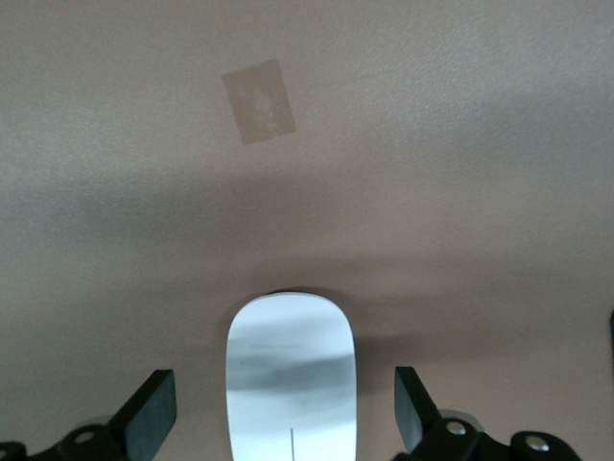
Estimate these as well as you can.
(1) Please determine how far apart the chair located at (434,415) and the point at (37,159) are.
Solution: Not found
(2) Does the point at (429,156) lie beyond 7 cm of the camera? True or false?
Solution: True
(3) Where in the image do you see a mouse, and how far from the camera (in centimeters)?
Solution: (290,379), 16.7 cm
